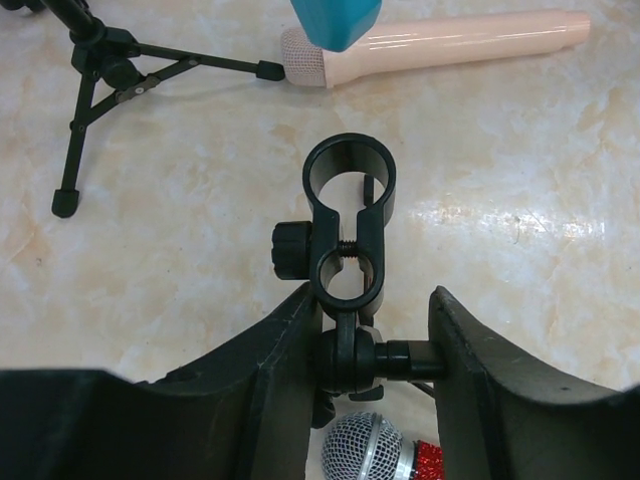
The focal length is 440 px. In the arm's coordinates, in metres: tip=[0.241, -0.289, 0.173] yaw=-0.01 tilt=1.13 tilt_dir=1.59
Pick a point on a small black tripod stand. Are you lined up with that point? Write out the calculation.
Small black tripod stand: at (107, 45)
Spot straight below the gripper: (372, 297)
Offset right in the image ~ -0.181 m
Offset up in the image ~ 0.176 m
Image right, in the arm's axes = (cos(yaw), sin(yaw)) = (cos(-0.01), sin(-0.01)) = (1.000, -0.010)
Image up, in the arm's axes = (-sin(yaw), cos(yaw)) = (0.010, 1.000)
Move = offset right * image right + offset up * image up = -0.181 * (1.000, -0.010) + 0.176 * (0.010, 1.000) = (-0.179, 0.178) m
Goal = tip + move = (0.241, -0.289) + (-0.179, 0.178) = (0.062, -0.111) m
Length of the move = sqrt((-0.179)**2 + 0.178**2) = 0.252 m
Lined up (within 0.02 m)? 0.252 >= 0.02, so no
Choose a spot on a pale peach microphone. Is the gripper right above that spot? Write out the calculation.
Pale peach microphone: at (432, 42)
Spot straight below the gripper: (372, 297)
Offset right in the image ~ 0.036 m
Offset up in the image ~ 0.205 m
Image right, in the arm's axes = (cos(yaw), sin(yaw)) = (cos(-0.01), sin(-0.01)) = (1.000, -0.010)
Image up, in the arm's axes = (-sin(yaw), cos(yaw)) = (0.010, 1.000)
Move = offset right * image right + offset up * image up = 0.036 * (1.000, -0.010) + 0.205 * (0.010, 1.000) = (0.038, 0.205) m
Goal = tip + move = (0.241, -0.289) + (0.038, 0.205) = (0.279, -0.084) m
Length of the move = sqrt(0.038**2 + 0.205**2) = 0.208 m
Lined up (within 0.02 m)? 0.208 >= 0.02, so no
